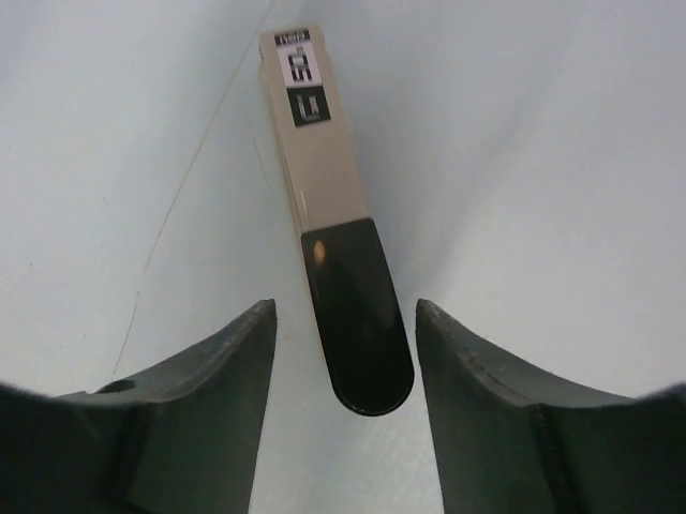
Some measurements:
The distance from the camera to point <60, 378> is 18.7 centimetres.
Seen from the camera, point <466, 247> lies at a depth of 19.4 centimetres.
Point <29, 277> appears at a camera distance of 18.6 centimetres.
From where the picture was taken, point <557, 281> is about 19.6 centimetres away.
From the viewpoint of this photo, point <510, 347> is 19.5 centimetres away.
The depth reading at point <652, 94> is 19.6 centimetres.
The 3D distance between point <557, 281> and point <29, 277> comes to 24.2 centimetres.
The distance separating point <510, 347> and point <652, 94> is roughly 13.7 centimetres.
